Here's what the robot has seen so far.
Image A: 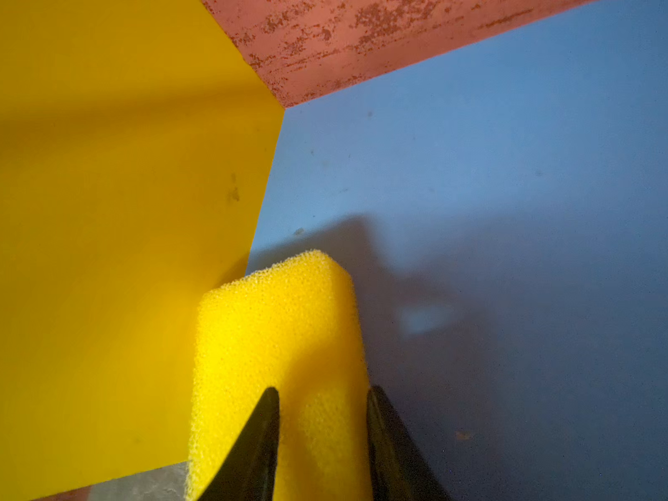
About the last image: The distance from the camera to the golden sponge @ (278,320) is 4.1in.
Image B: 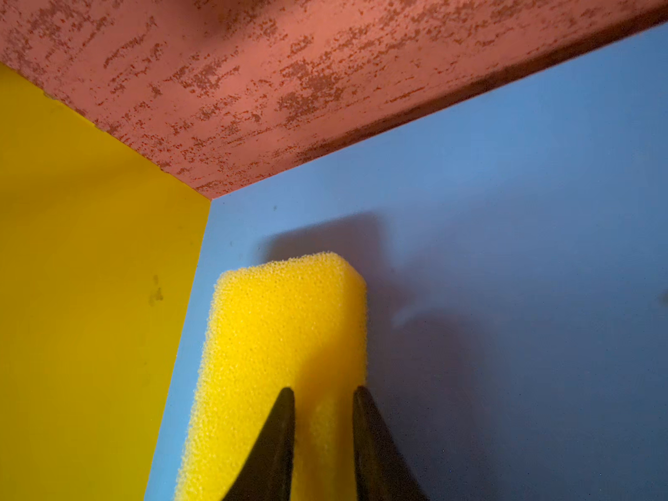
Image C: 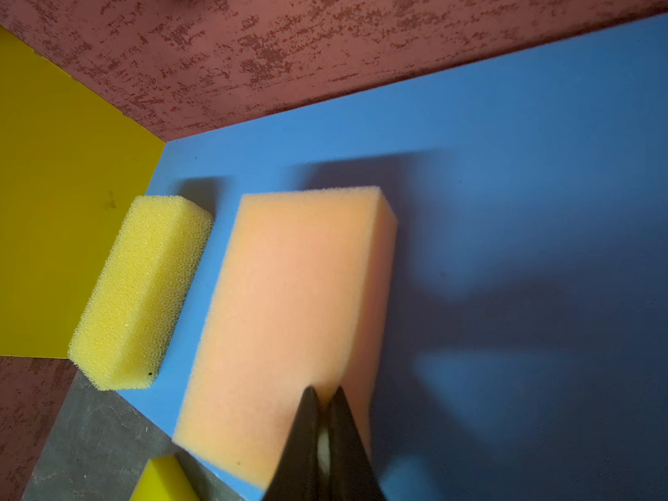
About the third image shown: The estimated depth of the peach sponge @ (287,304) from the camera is 4.0in.
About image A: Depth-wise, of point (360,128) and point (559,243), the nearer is point (559,243).
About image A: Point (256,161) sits 6.7in from the camera.
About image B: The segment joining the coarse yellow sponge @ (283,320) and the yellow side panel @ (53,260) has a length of 4.6in.
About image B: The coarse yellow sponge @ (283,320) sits 4.1in from the camera.
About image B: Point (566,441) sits 3.2in from the camera.
